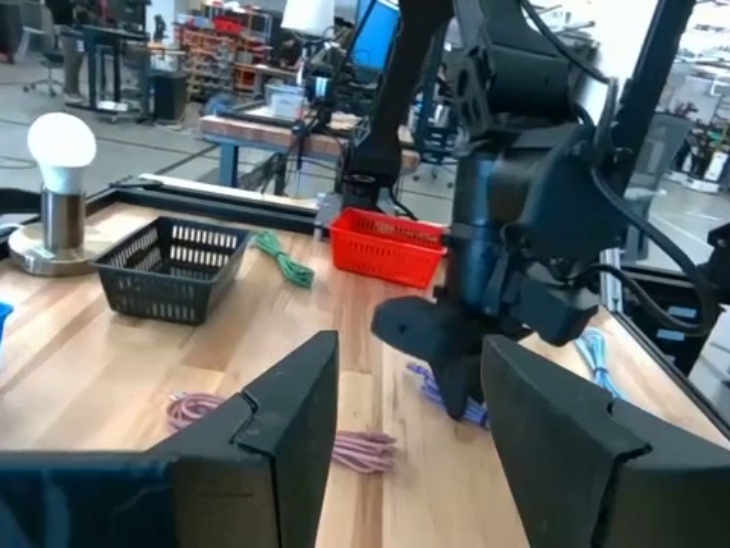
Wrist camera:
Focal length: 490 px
pixel column 142, row 262 depth (from camera): 53 cm.
depth reading for pixel column 724, row 87: 359 cm.
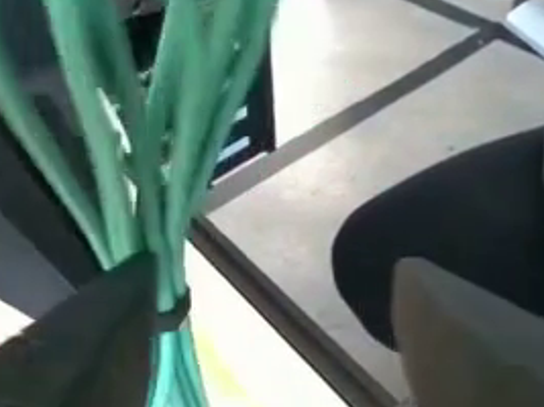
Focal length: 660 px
pixel column 164, row 338 depth (from camera): 12 cm.
depth reading for pixel column 3, row 204: 12 cm.
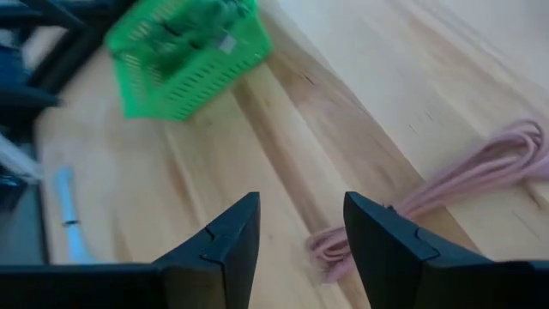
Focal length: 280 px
pixel column 506, row 66 depth (from camera): 18 cm.
depth reading for pixel column 152, row 239: 28 cm.
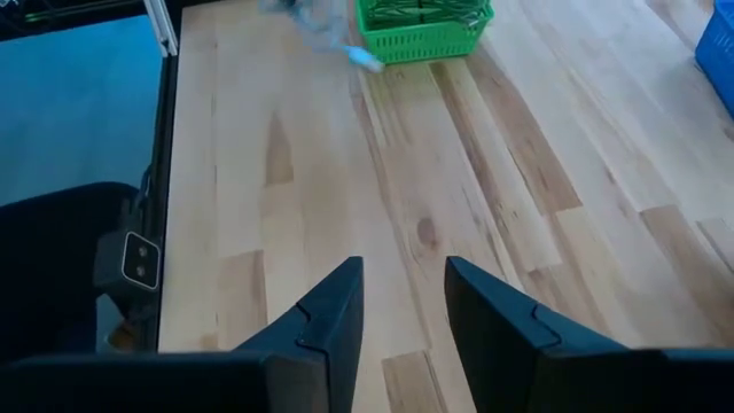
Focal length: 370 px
pixel column 499, row 84 depth (from camera): 44 cm.
depth reading for pixel column 51, row 17: 54 cm.
